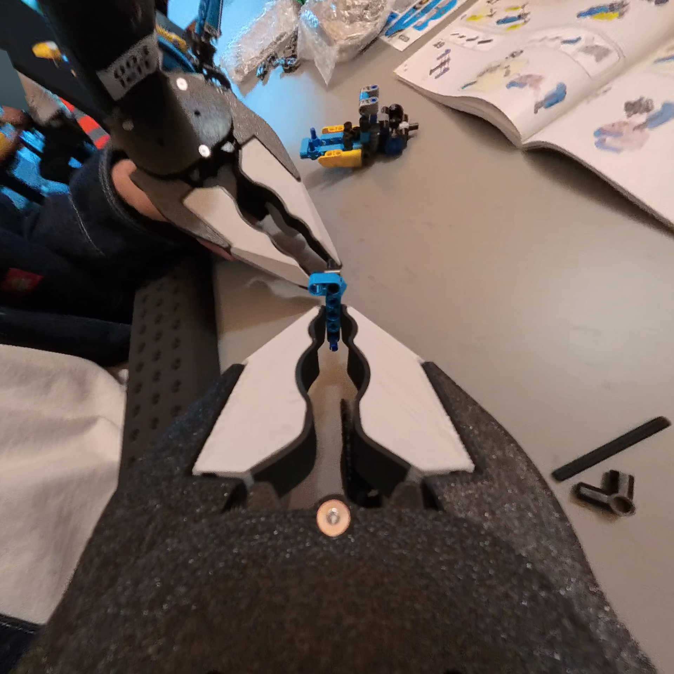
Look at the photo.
- How far back from the lens is the point at <80, 319> in mm?
= 314
- How far off is the point at <107, 295> from whoever took this picture in mm?
= 335
- What's the depth to the point at <129, 62> in mm?
= 151
- Which of the point at <324, 492> and the point at <403, 6> is at the greater distance from the camera?
= point at <403, 6>
- please estimate depth for the point at <603, 165>
In mm, please.
= 153
- More than 400 mm between the camera and the point at <486, 331>? Yes or no?
= no
- Give the 3D distance separating the point at <80, 319> and the point at <486, 331>. In mm, please.
= 400
